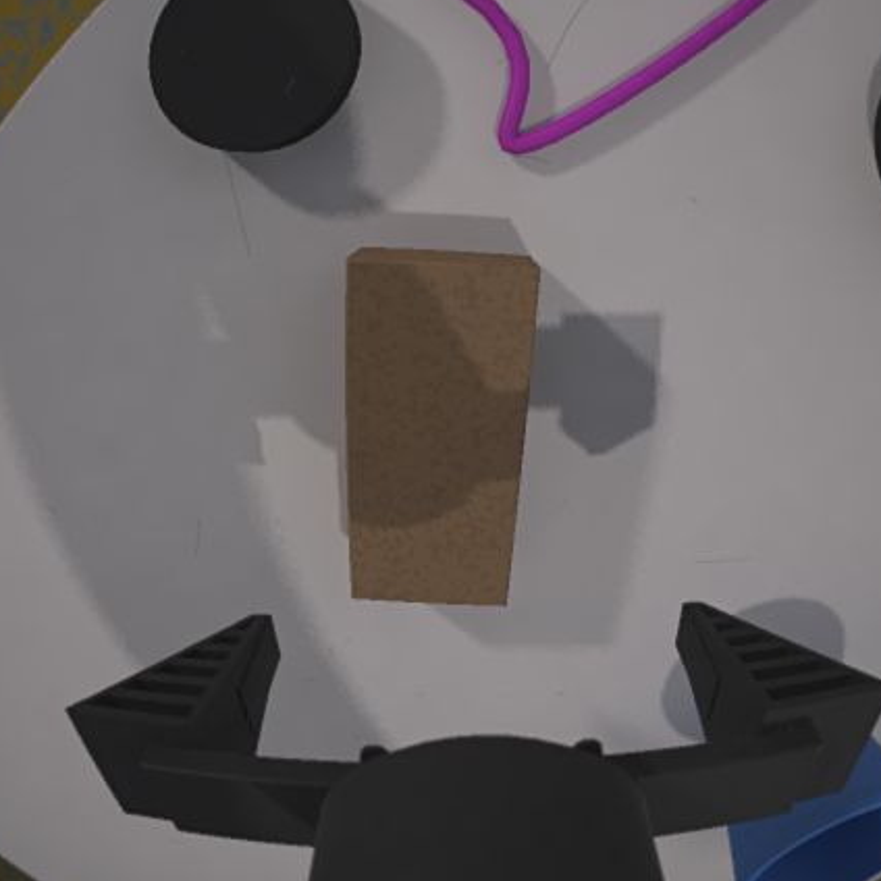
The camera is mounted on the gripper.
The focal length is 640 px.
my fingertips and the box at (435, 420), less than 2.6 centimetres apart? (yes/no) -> no
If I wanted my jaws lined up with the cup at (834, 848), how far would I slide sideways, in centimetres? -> It's 15.5 centimetres right.
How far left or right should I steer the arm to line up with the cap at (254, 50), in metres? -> 0.056 metres left, approximately.
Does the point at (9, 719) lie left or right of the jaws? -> I'd say left.
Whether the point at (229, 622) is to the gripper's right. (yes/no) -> no
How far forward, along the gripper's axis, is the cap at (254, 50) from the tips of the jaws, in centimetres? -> Around 4.5 centimetres forward.
